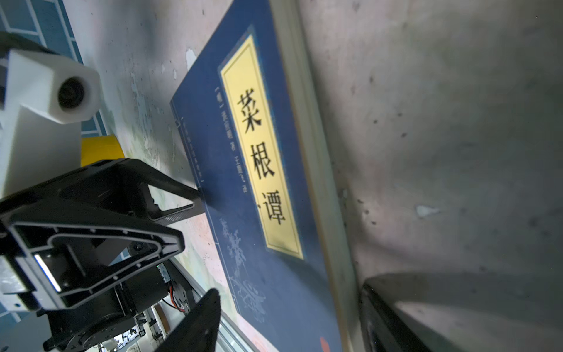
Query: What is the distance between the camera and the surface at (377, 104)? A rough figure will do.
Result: It's 3 in away.
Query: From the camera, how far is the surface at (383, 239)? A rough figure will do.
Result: 3 in.
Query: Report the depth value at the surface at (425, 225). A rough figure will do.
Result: It's 3 in away.
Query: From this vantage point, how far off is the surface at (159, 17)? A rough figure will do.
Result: 6 in or so.
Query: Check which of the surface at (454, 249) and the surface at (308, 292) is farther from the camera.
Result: That would be the surface at (308, 292).
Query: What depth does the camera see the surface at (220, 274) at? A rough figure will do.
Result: About 8 in.
